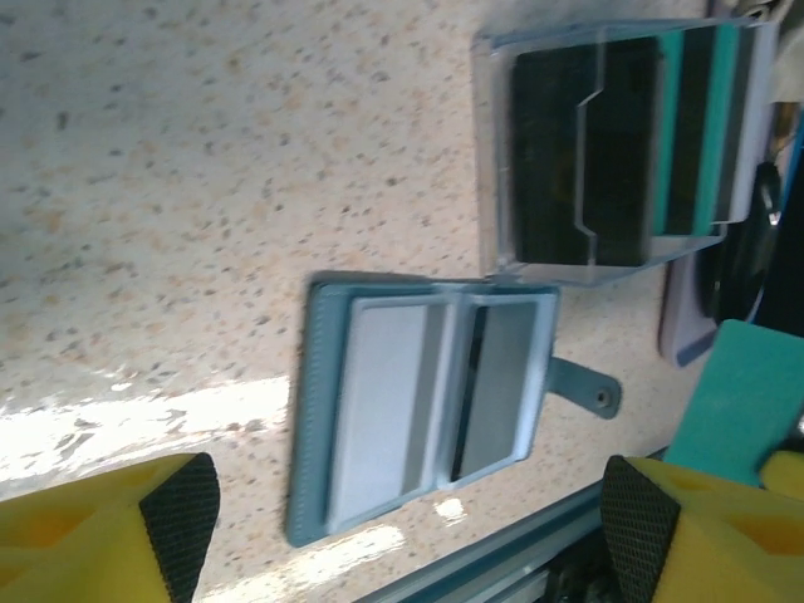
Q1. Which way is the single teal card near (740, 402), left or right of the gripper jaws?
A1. Right

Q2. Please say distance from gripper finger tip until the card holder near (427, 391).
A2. 11.7 cm

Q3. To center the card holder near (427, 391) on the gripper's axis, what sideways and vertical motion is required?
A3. Right: 0.8 cm, down: 5.7 cm

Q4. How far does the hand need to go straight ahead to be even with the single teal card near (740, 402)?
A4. 8.8 cm

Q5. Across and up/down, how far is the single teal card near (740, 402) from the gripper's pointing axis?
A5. Right: 13.1 cm, down: 5.0 cm

